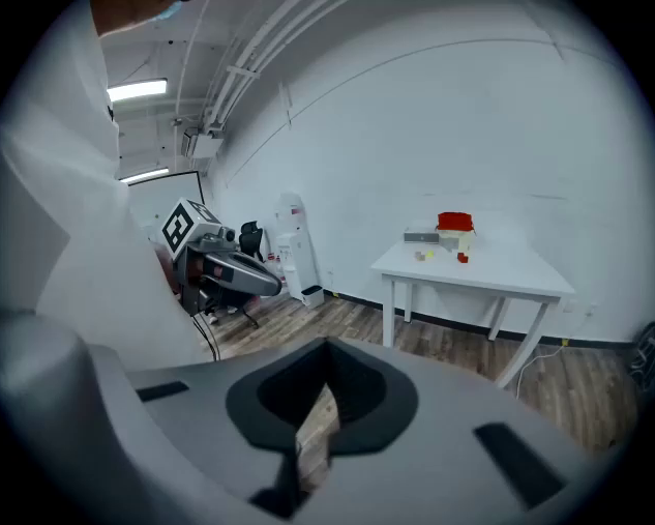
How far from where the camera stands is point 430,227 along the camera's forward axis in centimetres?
93.8

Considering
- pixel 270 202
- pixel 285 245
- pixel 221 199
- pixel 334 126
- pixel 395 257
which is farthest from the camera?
pixel 221 199

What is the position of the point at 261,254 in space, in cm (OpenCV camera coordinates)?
(-111.8, -14.0, 253.4)

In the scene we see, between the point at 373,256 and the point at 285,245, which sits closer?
the point at 373,256

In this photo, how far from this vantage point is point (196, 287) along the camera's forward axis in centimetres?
18.0

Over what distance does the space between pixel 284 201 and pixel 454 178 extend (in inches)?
57.27

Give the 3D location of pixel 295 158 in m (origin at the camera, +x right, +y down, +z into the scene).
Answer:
(-0.332, -1.078, 1.446)

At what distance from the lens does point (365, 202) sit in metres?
1.187

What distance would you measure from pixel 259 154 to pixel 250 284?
2324mm

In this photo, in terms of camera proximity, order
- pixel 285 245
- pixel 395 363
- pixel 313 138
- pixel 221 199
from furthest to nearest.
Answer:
pixel 221 199 → pixel 285 245 → pixel 313 138 → pixel 395 363

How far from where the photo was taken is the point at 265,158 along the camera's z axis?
5.677 feet

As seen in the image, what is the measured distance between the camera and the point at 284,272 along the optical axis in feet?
6.089

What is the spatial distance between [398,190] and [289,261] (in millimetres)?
1265

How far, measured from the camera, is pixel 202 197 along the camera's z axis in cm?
108.6

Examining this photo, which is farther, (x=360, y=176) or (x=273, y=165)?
(x=273, y=165)

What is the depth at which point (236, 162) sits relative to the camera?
2.220 m

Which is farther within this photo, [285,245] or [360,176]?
[285,245]

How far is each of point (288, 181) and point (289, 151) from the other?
32.9cm

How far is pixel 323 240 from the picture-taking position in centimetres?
163.2

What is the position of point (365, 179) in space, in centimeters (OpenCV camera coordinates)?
(29.5, -63.7, 111.0)

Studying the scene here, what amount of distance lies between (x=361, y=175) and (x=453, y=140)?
0.684 m

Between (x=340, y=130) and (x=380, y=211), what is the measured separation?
74.2 centimetres

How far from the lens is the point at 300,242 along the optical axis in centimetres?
167.7
